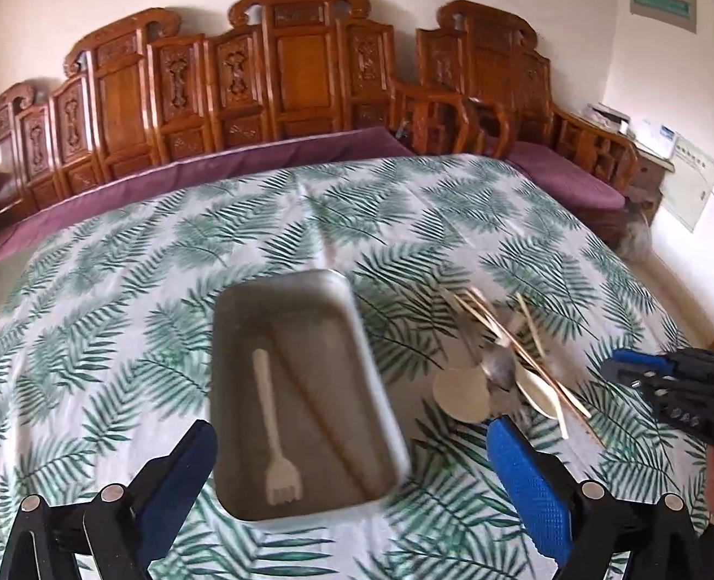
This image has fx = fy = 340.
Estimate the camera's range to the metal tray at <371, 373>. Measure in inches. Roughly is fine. I'd say 9 inches.
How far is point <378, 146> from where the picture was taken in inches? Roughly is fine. 41 inches or so.
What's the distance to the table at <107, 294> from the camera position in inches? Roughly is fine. 14 inches.
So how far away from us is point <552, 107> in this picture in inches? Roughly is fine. Roughly 49 inches.
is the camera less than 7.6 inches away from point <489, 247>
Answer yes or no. No.
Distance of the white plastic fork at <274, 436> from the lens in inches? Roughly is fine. It's 9 inches away.
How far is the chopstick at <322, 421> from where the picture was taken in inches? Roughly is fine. 10 inches.
